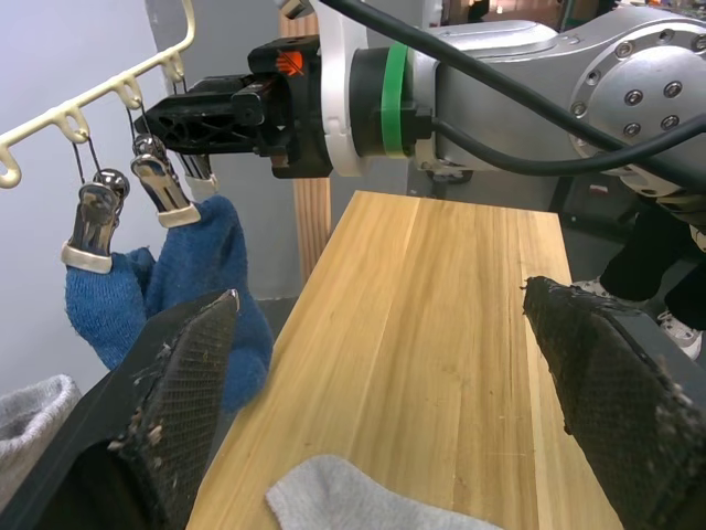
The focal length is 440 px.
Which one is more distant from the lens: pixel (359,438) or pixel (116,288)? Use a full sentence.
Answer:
Comparing pixel (116,288) and pixel (359,438), the more distant object is pixel (359,438).
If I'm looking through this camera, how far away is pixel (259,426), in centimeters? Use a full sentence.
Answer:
The distance from the camera to pixel (259,426) is 33.8 cm.
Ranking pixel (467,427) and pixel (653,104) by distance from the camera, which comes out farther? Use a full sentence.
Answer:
Between pixel (653,104) and pixel (467,427), the one that lies farther from the camera is pixel (467,427).
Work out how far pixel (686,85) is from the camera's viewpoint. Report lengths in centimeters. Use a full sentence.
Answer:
In camera coordinates, pixel (686,85) has a depth of 14.3 cm.
